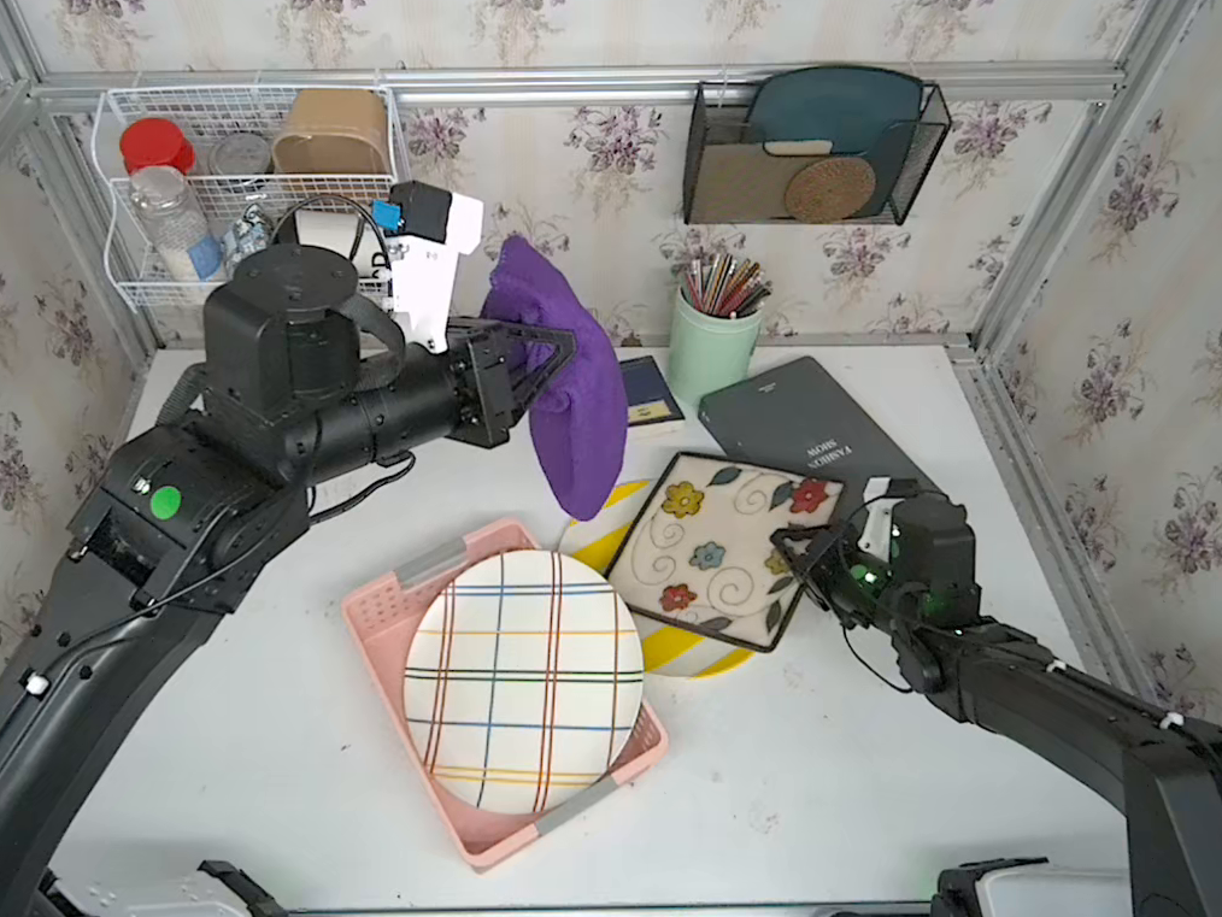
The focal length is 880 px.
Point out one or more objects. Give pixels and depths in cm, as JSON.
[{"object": "round cork coaster", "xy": [824, 189], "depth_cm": 99.6}]
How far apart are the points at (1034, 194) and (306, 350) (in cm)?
102.9
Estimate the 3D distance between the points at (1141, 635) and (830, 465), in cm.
38.0
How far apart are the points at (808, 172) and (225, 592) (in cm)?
80.1
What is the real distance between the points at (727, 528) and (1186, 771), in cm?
51.8
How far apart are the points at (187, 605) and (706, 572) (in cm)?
62.2
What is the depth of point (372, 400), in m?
0.462
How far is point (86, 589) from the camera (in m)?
0.393
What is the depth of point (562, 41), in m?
0.962
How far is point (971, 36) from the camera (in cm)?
95.4
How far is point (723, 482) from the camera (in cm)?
97.9
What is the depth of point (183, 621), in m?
0.393
